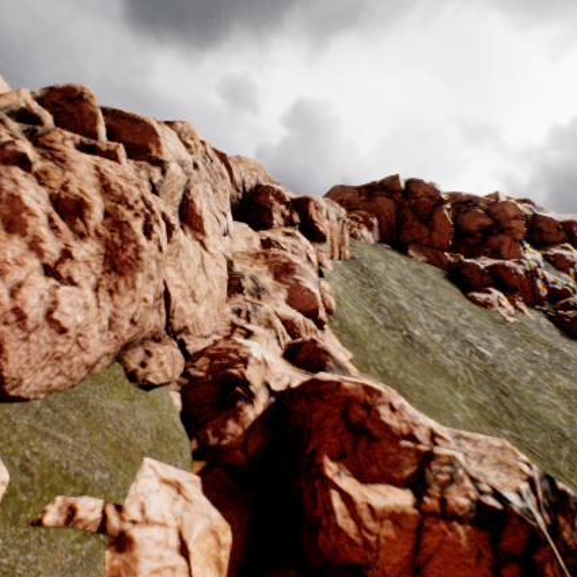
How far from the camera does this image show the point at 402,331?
37834 millimetres

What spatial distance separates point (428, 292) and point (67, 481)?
4594 centimetres

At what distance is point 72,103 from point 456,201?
70.8 m

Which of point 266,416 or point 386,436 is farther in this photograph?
point 266,416

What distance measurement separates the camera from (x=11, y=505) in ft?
25.5

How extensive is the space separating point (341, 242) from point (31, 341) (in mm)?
37473

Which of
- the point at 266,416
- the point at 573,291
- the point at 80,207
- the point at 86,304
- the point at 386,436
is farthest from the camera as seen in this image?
the point at 573,291

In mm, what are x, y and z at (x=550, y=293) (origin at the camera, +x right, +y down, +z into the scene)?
(35444, 381, 64543)

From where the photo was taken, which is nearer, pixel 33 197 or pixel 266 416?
pixel 33 197

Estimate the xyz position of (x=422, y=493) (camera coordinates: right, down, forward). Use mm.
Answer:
(3261, 5047, 11747)

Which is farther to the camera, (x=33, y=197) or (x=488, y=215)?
(x=488, y=215)

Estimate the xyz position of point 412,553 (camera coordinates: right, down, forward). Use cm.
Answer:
(273, 597, 1081)

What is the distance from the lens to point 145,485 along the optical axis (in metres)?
9.72

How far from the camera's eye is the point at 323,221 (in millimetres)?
42090

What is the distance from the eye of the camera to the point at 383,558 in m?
10.6

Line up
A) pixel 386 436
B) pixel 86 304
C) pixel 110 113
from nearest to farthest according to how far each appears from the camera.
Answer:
pixel 86 304, pixel 386 436, pixel 110 113

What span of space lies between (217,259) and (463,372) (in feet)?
82.9

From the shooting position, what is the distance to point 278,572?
34.6 ft

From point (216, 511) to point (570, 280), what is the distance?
7687 centimetres

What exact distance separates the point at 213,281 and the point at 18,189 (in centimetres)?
932

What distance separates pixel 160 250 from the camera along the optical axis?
12.8 metres

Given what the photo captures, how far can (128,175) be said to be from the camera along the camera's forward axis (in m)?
13.4

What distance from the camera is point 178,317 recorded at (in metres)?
15.3
